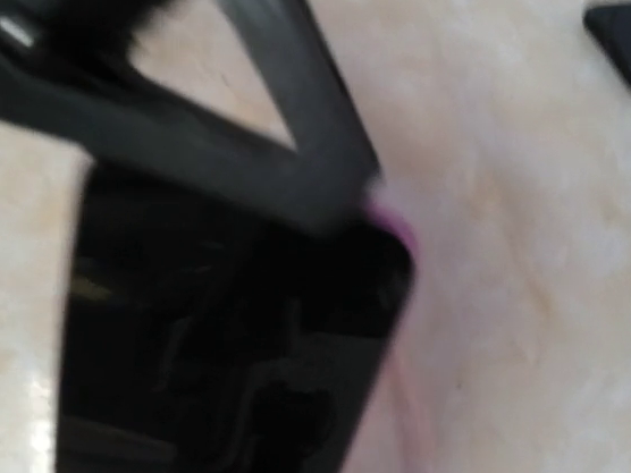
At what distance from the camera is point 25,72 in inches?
3.46

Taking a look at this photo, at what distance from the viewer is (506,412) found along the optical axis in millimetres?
194

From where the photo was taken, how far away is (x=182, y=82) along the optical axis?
287mm

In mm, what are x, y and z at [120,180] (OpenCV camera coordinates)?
(-36, -10, 103)

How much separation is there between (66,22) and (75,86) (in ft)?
0.038

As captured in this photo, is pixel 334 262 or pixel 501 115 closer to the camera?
pixel 334 262

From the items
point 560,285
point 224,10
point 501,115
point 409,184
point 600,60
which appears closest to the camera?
point 224,10

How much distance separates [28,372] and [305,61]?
17.9cm

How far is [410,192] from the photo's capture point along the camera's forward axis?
0.807 feet

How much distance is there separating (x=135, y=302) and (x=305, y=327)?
3.4cm

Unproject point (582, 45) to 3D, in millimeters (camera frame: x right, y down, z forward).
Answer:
(148, -106, 296)

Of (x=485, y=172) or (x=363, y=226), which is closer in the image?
(x=363, y=226)

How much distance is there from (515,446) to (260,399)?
4.38 inches

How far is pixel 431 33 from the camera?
0.991 feet

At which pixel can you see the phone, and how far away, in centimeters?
[223, 354], 11.7 centimeters

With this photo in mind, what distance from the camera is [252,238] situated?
0.106m

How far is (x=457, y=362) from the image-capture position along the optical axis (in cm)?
20.5

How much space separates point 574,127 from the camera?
264 mm
